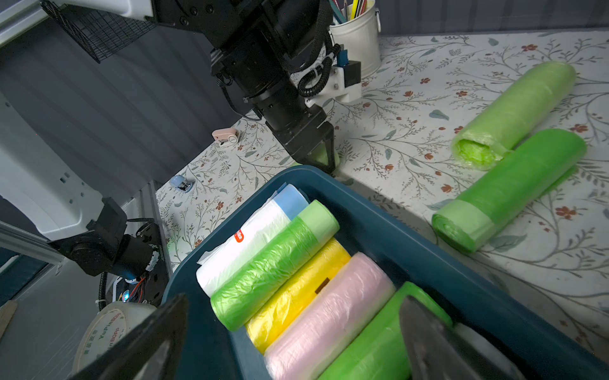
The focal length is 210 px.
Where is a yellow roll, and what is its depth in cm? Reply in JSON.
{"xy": [297, 293], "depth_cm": 22.0}
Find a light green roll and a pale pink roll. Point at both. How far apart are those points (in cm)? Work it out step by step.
Light green roll: at (481, 145), depth ≈ 24.8 cm
Pale pink roll: at (354, 296), depth ≈ 19.0 cm
Offset in the image plane ≈ 21.3 cm
Depth offset = 24.8 - 19.0 = 5.8 cm
Straight-line distance = √(offset in the image plane² + depth offset²) = √(21.3² + 5.8²) = 22.1 cm
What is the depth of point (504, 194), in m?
0.200
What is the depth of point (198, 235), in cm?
40.4
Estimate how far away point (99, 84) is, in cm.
49.9
